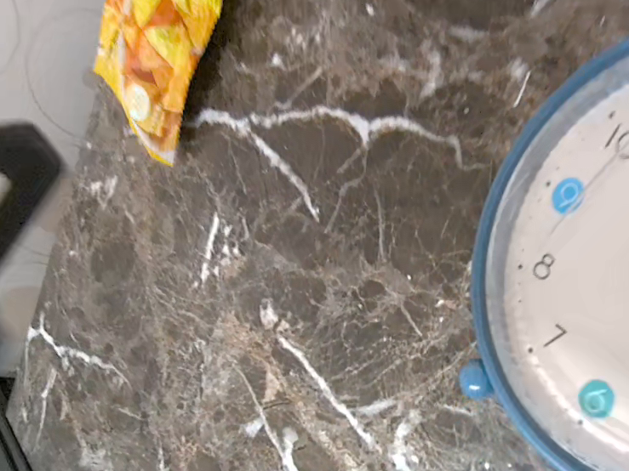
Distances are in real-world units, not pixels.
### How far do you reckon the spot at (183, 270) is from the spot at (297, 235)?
Around 0.106 meters

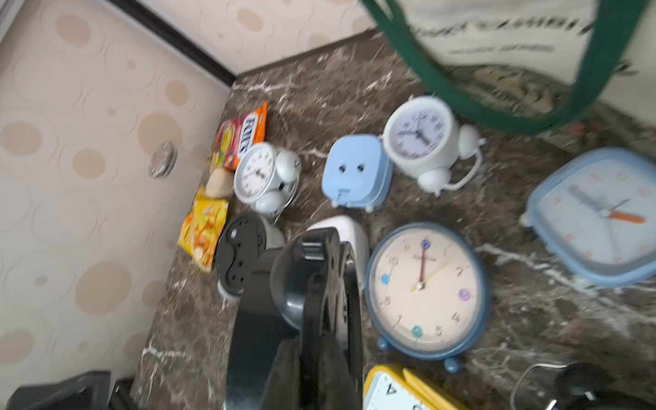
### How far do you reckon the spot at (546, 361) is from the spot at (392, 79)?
Around 0.365 meters

